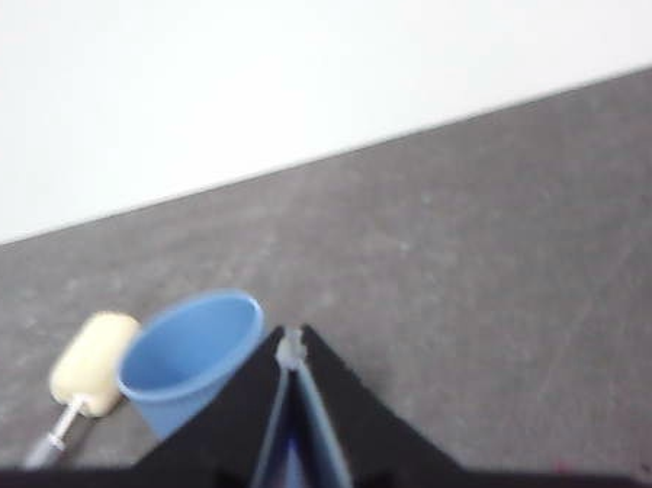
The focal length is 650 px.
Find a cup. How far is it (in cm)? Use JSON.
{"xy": [189, 356], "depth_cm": 38.0}
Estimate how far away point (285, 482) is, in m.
0.115
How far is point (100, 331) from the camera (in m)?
0.530
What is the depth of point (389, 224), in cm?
60.7
